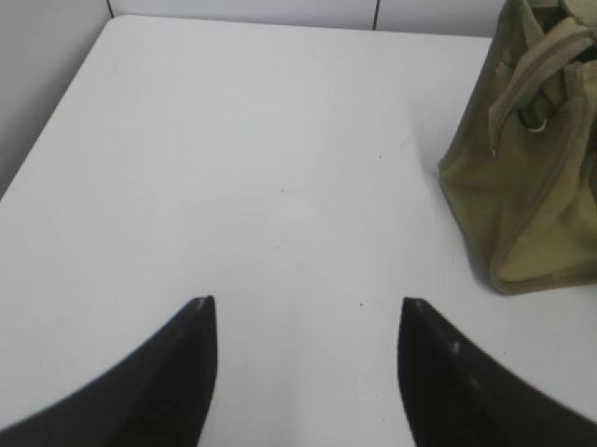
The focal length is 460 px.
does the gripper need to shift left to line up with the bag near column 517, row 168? No
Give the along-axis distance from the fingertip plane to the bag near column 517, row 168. 0.261 metres
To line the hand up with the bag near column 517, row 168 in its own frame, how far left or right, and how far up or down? Right by 0.173 metres; down by 0.031 metres
